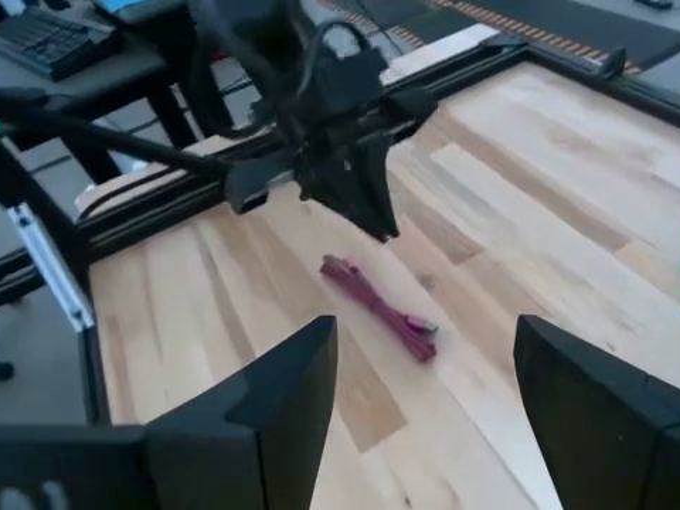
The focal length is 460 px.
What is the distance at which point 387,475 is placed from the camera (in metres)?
0.354

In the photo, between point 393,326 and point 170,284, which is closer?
point 393,326

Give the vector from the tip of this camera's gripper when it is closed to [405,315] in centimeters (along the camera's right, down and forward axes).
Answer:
(4.4, 4.0, 33.9)

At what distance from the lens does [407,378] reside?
40.4 cm

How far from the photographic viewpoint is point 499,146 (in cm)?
59.9

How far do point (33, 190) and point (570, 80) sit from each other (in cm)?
73.4

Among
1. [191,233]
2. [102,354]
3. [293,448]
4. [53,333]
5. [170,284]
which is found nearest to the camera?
[293,448]

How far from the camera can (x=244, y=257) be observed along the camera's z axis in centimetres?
56.8

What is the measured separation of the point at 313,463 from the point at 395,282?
0.401 meters

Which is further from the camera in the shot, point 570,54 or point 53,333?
point 53,333

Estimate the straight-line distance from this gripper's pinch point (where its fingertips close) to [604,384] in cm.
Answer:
4.6

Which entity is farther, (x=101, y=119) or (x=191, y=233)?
(x=101, y=119)

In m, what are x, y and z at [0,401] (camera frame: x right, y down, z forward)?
(-1.142, 0.497, 1.654)

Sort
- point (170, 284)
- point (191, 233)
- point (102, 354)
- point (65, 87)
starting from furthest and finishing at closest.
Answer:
point (65, 87) → point (191, 233) → point (170, 284) → point (102, 354)

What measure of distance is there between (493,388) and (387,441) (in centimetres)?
10.0

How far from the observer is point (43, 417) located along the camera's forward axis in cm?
156.6

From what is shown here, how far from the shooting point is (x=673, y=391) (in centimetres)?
6.3

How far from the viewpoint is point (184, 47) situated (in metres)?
0.920

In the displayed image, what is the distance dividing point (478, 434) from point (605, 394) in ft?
1.065

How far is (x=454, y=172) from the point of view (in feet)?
1.917

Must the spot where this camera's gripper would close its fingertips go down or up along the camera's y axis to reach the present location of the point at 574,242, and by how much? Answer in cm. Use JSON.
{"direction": "up", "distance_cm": 3.2}

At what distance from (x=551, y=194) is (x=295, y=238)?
0.310 m

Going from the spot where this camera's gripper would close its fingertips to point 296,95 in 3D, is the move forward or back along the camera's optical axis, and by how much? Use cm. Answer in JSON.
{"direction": "forward", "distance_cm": 22.8}

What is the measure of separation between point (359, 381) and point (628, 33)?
112.68 inches

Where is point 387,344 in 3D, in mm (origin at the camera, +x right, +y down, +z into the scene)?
(46, 86, 434)

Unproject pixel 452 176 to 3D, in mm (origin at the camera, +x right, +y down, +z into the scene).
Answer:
(146, -101, 578)

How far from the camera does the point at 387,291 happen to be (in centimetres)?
47.8
